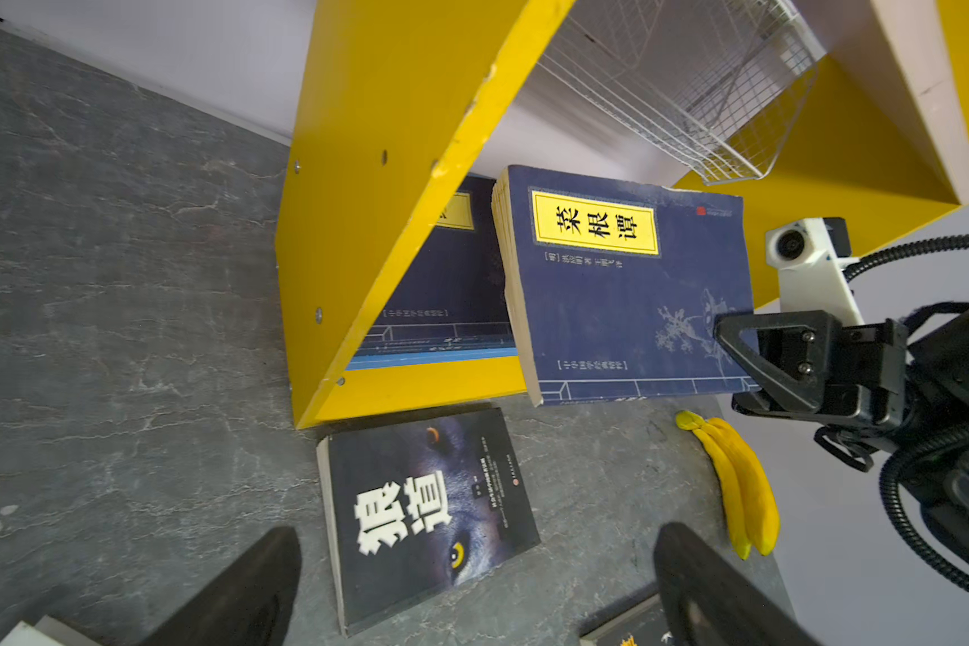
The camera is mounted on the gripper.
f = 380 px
If this photo were mirrored by mistake, on which side of the black book seen at (428, 510) would the navy book seen at (627, 259) appear, right or left?
Options: right | left
left
If a horizontal line swept up the image from its bottom edge, which would it touch first, the black book seen at (428, 510) or the navy book seen at (627, 259)?
Options: the navy book | the black book
the black book
If the photo were rotated 180 degrees, would the black book seen at (428, 510) be to the left or right of the navy book seen at (627, 259)?
Options: right | left
right
Leaving out the nearer of the navy book seen at (627, 259) and the black book seen at (428, 510) to the camera, is the black book seen at (428, 510) the one left?
Options: yes | no
yes
When painting this scene from back to front, would the navy book seen at (627, 259) be painted after the black book seen at (428, 510)?
Options: no | yes
yes
